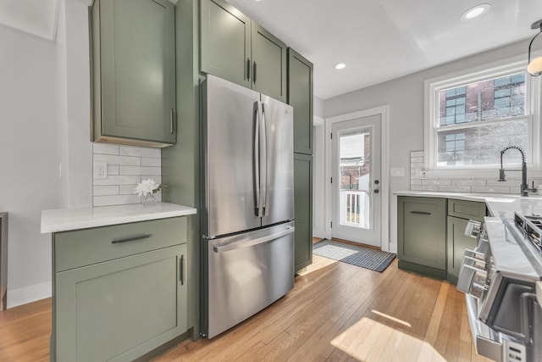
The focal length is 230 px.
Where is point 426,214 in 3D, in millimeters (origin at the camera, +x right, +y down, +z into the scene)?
(1728, 377, 2572)

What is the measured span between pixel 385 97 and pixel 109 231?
3742mm

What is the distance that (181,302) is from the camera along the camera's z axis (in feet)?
5.00

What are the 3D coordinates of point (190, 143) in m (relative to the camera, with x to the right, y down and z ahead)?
(-0.55, -0.26, 1.60)

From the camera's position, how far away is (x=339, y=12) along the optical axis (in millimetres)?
2049

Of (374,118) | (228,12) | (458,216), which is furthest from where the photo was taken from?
(374,118)

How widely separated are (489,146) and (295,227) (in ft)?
8.18

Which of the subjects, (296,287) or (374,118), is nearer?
(296,287)

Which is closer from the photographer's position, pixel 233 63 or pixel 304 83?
pixel 233 63

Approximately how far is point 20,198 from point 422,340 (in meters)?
3.44

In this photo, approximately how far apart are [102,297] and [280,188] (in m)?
1.40

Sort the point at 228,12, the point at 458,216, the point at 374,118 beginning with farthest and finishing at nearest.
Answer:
1. the point at 374,118
2. the point at 458,216
3. the point at 228,12

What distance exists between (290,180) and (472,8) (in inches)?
84.2

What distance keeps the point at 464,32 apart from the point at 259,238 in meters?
2.85

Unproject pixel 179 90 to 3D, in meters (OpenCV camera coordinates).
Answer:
(-0.69, -0.68, 1.74)

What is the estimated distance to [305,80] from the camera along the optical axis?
266cm

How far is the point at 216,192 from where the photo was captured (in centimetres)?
158

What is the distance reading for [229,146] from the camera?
1.66 meters

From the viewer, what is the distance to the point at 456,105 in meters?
2.99

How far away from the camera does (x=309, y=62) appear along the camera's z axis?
2.72 m

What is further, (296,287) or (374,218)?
(374,218)

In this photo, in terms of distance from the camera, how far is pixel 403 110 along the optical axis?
10.8 ft

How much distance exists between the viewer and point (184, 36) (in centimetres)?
169
